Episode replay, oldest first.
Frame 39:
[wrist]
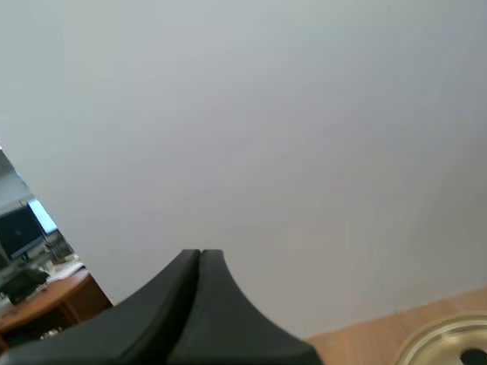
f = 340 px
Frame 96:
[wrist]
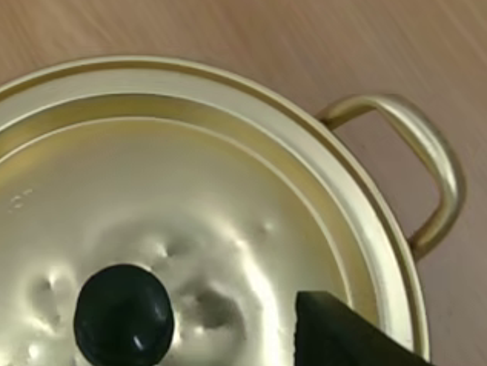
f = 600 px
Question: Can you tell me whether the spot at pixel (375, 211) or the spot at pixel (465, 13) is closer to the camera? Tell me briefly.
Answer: The spot at pixel (375, 211) is closer.

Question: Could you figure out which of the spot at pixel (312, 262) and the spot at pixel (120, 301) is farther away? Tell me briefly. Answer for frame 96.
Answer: It would be the spot at pixel (312, 262).

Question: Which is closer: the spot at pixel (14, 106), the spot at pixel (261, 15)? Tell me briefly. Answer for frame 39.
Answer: The spot at pixel (261, 15) is closest.

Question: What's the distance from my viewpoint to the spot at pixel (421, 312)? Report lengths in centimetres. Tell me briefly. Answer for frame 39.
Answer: Depth: 51 cm.

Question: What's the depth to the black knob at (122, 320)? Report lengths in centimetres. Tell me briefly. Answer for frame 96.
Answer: The camera is 16 cm from the black knob at (122, 320).

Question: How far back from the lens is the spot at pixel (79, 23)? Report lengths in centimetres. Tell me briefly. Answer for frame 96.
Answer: 28 cm.

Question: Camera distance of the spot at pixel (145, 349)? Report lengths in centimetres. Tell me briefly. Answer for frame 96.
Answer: Roughly 16 cm from the viewpoint.

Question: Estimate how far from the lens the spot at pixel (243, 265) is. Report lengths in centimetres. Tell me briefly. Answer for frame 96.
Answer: 18 cm or so.

